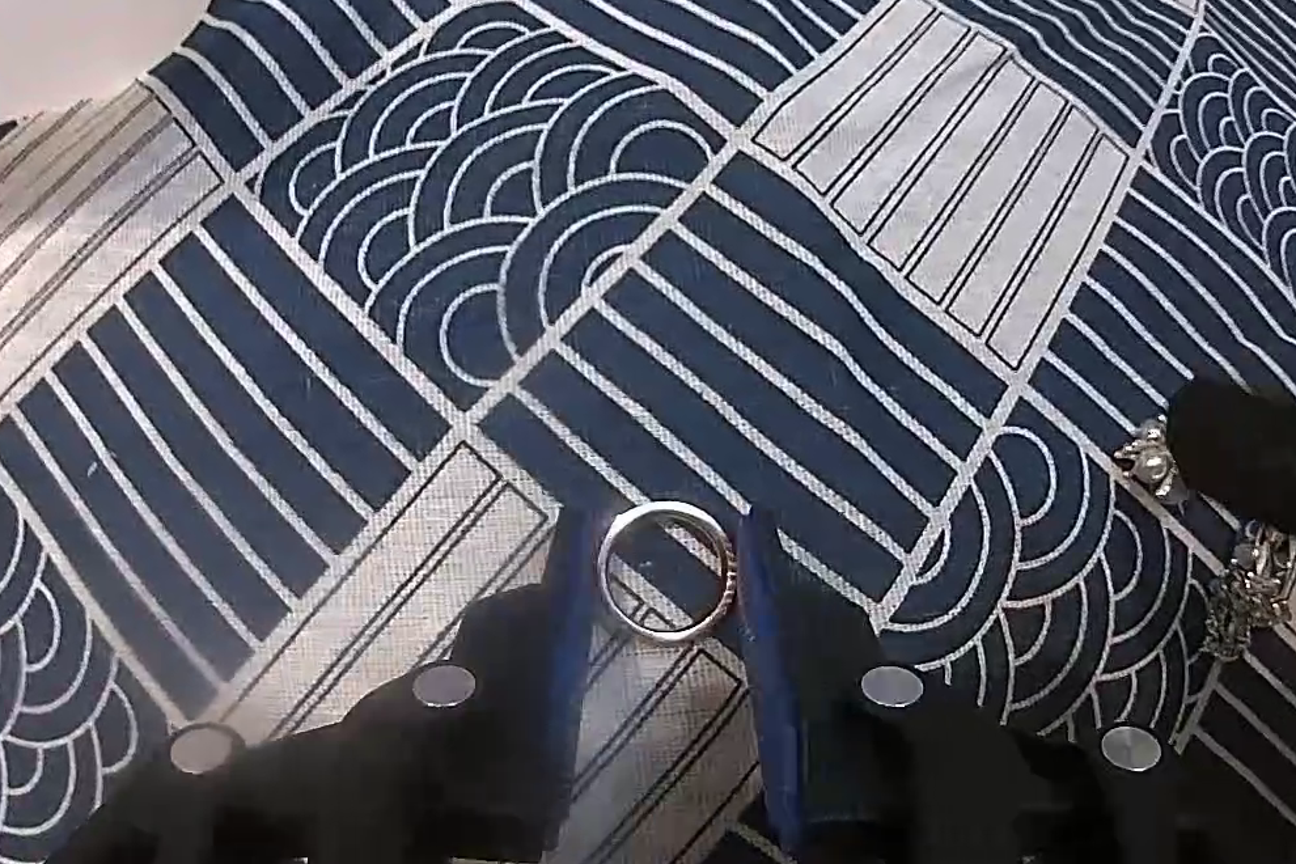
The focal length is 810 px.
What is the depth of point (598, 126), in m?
0.157
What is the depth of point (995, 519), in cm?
13.4
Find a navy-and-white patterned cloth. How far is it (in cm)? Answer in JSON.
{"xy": [780, 39], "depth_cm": 17.0}
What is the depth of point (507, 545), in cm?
12.7
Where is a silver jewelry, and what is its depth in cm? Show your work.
Pixel: (701, 524)
Edges: (666, 502), (666, 644)
Size in pixels = 644 - 502 = 142 px
Actual size: about 2.3 cm
Distance from the camera = focal length * actual size / size in pixels = 810 * 2.3 / 142 = 13.1 cm
